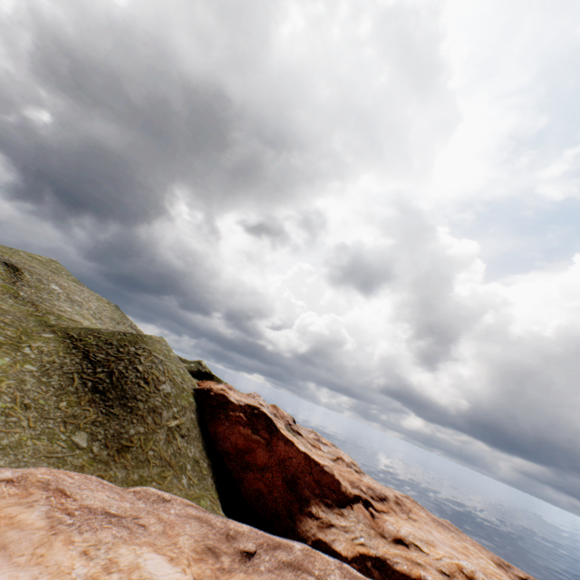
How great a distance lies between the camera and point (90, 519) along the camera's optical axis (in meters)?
16.3

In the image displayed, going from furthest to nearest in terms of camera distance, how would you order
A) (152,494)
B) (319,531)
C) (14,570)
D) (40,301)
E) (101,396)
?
1. (40,301)
2. (319,531)
3. (101,396)
4. (152,494)
5. (14,570)

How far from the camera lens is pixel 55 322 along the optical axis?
38625mm

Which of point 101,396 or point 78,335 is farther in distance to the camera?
point 78,335

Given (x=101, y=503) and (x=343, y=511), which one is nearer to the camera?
(x=101, y=503)

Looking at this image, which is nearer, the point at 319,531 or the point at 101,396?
the point at 101,396

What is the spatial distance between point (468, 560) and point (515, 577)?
14.6 metres

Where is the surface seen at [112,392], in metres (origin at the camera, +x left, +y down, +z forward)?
(17.55, 10.19, 28.73)

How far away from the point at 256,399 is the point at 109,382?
83.3ft

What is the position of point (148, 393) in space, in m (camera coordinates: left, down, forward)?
(15.39, 11.26, 31.47)

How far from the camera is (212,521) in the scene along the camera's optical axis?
21.4 meters

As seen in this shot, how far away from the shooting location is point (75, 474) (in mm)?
19297

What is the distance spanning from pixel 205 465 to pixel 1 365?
20.6 metres

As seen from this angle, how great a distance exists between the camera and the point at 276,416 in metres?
51.8

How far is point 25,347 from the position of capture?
29062 millimetres

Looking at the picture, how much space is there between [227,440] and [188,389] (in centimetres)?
826

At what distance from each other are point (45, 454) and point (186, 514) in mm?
10758

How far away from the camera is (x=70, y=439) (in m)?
22.8

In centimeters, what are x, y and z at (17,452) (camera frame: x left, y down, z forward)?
(1809, 1081, 1927)

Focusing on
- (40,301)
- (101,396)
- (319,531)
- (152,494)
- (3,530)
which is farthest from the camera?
(40,301)

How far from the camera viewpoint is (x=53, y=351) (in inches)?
1183

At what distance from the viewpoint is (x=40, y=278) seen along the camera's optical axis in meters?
53.6

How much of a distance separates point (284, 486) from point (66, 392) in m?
24.4
